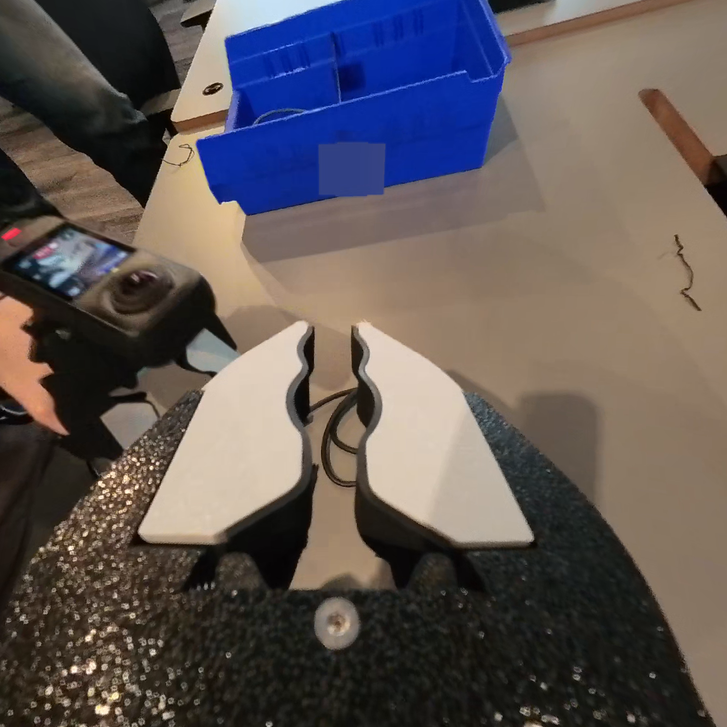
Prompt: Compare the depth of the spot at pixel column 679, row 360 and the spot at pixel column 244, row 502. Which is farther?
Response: spot at pixel column 679, row 360

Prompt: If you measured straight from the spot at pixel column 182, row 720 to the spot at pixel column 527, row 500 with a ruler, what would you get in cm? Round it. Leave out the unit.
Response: 6

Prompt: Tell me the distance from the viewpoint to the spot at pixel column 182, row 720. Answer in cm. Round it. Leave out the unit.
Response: 4

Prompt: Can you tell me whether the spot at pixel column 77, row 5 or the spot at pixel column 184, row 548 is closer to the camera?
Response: spot at pixel column 184, row 548

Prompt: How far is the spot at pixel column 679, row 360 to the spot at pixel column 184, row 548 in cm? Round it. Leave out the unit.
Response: 33

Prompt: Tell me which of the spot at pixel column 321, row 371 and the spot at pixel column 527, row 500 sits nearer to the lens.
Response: spot at pixel column 527, row 500

